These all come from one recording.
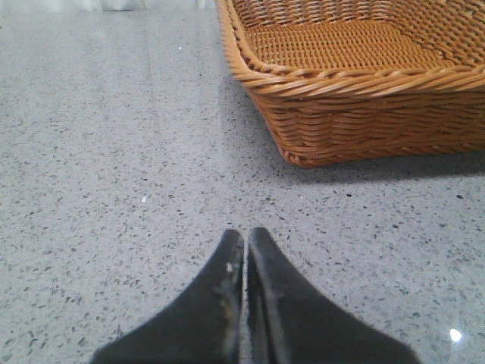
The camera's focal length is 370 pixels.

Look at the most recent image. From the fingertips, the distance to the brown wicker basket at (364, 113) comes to 4.4 in.
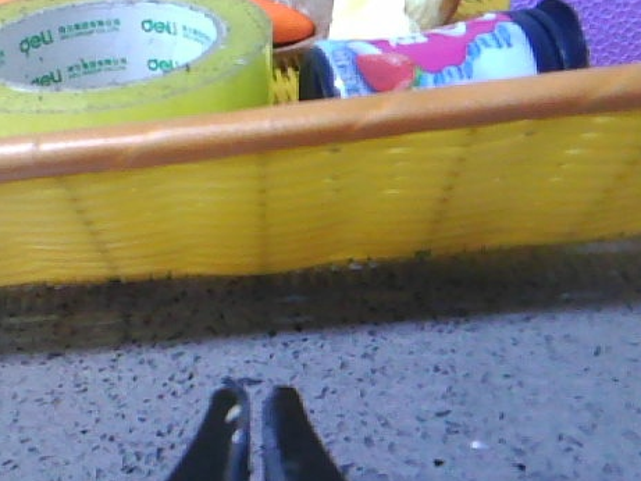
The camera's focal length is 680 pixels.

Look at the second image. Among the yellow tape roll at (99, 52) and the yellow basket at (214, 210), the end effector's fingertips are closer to the yellow basket.
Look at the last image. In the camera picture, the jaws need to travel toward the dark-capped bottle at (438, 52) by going up.
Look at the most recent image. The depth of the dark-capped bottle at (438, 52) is 8.0 in.
